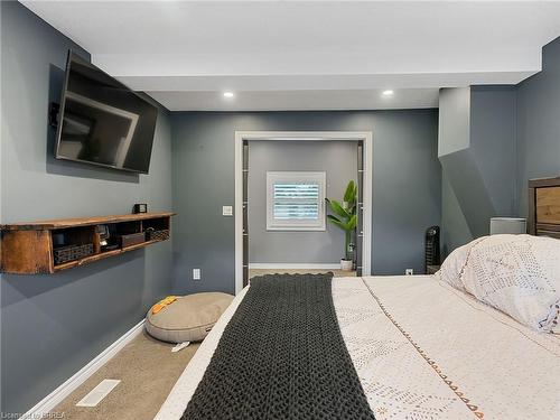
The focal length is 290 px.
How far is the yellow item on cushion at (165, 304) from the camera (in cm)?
291.1
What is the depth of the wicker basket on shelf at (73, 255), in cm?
169.5
